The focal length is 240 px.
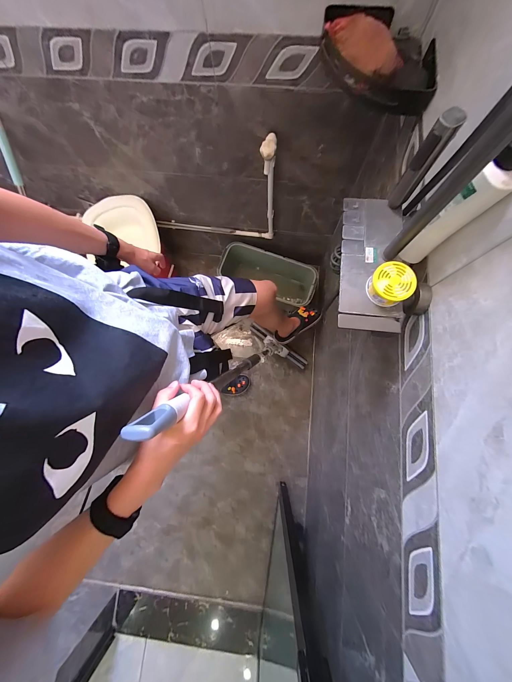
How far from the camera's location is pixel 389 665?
1.481 ft

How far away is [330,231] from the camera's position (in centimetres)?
121.4

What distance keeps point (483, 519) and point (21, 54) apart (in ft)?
4.753

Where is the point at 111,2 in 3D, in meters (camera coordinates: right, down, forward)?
(-0.357, -0.839, 0.602)

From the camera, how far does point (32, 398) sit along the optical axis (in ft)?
0.650

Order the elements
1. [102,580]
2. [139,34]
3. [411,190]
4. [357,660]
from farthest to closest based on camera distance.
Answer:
[102,580] > [139,34] > [357,660] > [411,190]

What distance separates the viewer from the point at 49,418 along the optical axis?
20.4 cm

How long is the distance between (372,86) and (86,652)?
86.38 inches

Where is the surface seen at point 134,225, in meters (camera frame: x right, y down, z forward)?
(-0.626, -0.597, 1.258)

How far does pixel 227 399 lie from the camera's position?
1440 millimetres

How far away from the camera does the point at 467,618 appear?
11.71 inches

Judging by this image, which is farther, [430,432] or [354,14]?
[354,14]

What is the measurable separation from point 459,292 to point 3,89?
1418 millimetres

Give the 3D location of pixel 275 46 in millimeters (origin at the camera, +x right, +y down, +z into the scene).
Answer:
(47, -701, 578)

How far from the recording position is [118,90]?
0.744 meters

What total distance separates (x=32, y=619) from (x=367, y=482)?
0.628m

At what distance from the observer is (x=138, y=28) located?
2.007 feet

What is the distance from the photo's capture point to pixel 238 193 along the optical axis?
1.074m

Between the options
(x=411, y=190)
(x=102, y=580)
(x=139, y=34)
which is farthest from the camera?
(x=102, y=580)

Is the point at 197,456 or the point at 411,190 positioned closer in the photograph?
the point at 411,190

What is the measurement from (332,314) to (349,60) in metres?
0.889

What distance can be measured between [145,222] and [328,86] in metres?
0.983

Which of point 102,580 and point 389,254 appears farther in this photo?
point 102,580
